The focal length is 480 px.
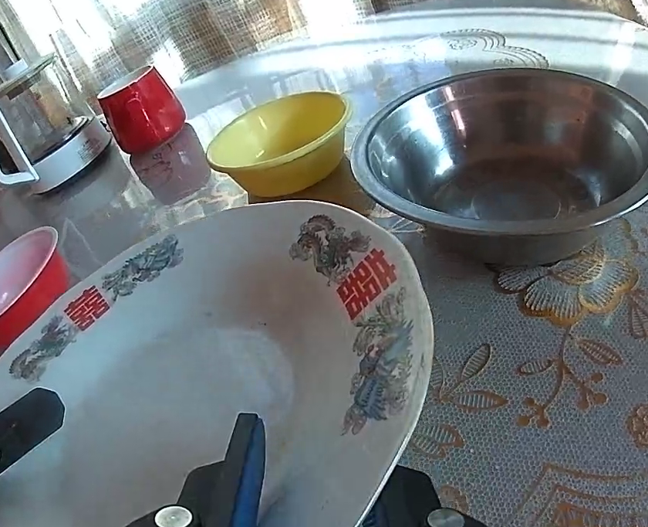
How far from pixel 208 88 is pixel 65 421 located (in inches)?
22.10

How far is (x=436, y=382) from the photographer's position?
197mm

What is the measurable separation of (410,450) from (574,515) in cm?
7.1

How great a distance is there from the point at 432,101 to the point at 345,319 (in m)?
0.197

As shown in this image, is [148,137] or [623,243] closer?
[623,243]

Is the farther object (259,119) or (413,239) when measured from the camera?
(259,119)

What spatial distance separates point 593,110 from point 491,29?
0.329 metres

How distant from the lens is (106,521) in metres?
0.137

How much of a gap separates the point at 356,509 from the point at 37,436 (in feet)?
0.440

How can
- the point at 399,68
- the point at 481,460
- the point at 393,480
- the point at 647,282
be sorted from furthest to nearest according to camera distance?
the point at 399,68
the point at 647,282
the point at 481,460
the point at 393,480

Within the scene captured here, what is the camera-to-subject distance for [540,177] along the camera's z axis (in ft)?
0.886

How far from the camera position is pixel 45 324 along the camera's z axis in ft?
0.627

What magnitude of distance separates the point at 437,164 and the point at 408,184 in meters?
0.032

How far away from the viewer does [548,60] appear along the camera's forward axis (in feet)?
1.299

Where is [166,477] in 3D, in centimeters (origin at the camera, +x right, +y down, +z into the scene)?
(-5.4, 7.3, 14.5)

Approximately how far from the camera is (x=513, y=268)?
228 millimetres

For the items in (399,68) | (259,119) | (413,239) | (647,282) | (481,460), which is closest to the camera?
(481,460)

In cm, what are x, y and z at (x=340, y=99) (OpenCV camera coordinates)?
(1.3, -12.5, 34.7)

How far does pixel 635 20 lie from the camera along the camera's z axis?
61.7cm

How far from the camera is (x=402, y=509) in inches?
3.07

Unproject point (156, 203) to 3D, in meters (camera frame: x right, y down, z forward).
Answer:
(-0.151, -0.056, 0.410)

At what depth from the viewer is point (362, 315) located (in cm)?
13.5

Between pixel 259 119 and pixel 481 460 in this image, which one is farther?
pixel 259 119
